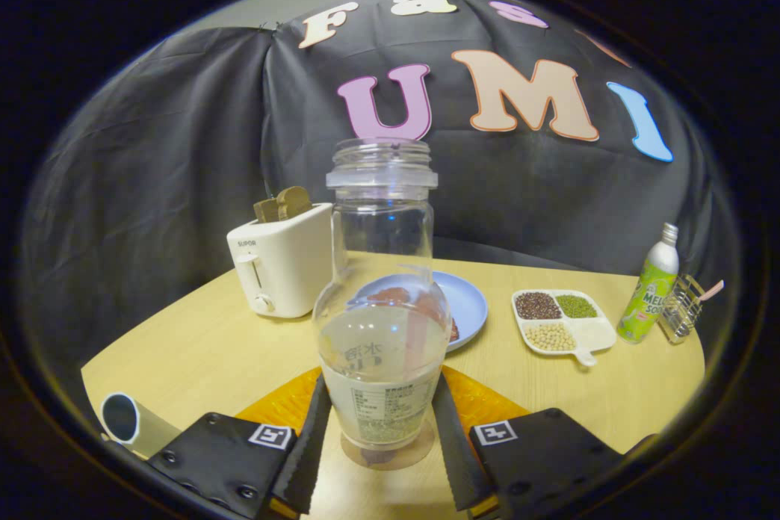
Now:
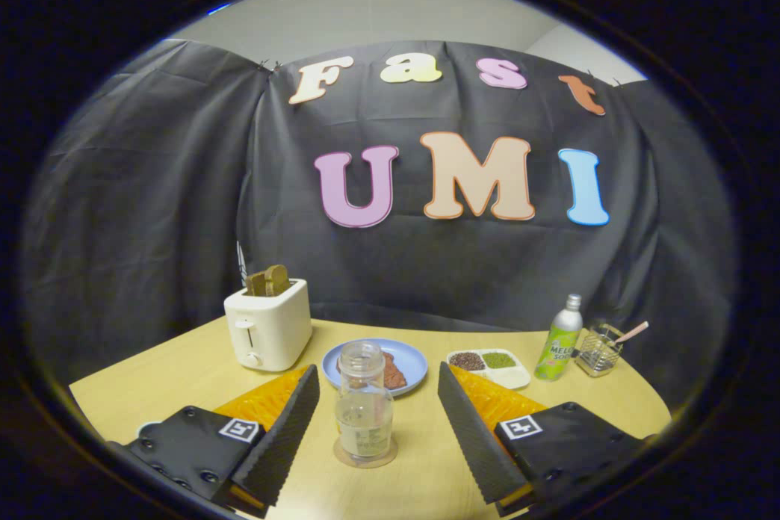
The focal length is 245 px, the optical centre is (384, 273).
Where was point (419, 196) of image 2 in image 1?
[462, 110]
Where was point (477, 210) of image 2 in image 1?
[534, 124]
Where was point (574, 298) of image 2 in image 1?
[672, 228]
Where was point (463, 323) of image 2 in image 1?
[525, 259]
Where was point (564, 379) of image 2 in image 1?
[646, 343]
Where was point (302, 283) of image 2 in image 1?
[327, 206]
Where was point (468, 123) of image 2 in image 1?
[502, 46]
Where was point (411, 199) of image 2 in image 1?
[453, 113]
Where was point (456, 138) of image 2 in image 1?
[493, 55]
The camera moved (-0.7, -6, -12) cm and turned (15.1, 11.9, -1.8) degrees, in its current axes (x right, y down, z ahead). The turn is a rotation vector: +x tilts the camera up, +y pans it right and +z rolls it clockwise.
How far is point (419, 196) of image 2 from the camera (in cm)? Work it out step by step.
Same point in image 1: (462, 110)
Lens distortion: too large to triangulate
Depth by eye: about 73.5 cm
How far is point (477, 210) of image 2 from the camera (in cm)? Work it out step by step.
Same point in image 1: (534, 124)
Lens distortion: too large to triangulate
Depth by eye: about 69.0 cm
